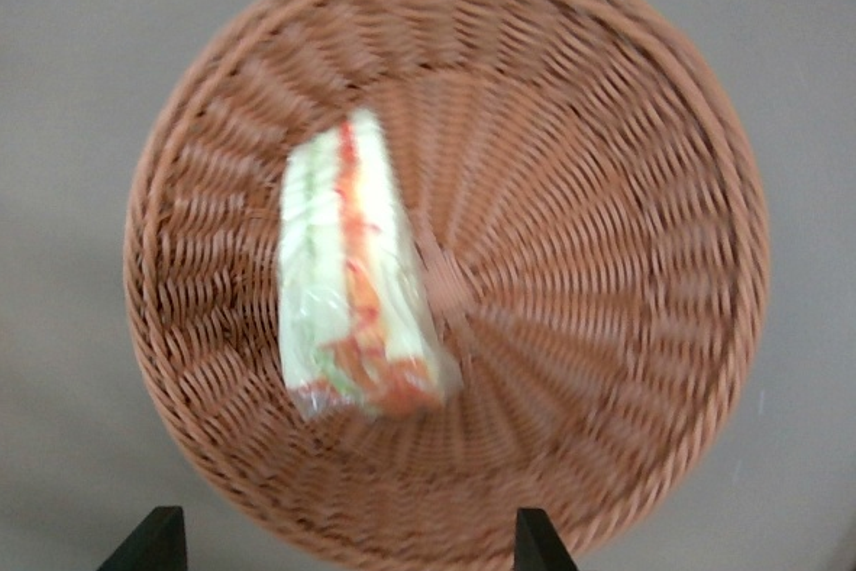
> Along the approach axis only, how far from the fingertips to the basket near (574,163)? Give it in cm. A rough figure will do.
14 cm
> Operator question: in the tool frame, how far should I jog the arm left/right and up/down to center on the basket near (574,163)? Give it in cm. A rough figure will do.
10 cm right, then 12 cm up
